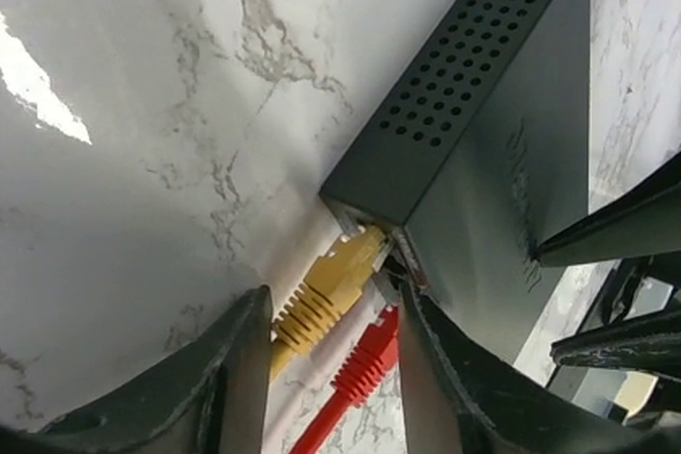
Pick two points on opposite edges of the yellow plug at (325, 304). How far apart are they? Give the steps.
Actual size ≈ 1.2 cm
Endpoints: (302, 283), (339, 317)
Apparent size = √((339 - 302)² + (317 - 283)²) = 50 px
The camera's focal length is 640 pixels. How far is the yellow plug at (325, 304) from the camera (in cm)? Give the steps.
Depth = focal length · actual size / apparent size = 640 · 1.2 / 50 = 15.4 cm
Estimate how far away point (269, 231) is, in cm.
14.7
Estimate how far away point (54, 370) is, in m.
0.111
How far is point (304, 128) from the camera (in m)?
0.143
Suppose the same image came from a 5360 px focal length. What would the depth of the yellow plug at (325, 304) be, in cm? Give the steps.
Depth = focal length · actual size / apparent size = 5360 · 1.2 / 50 = 128.6 cm
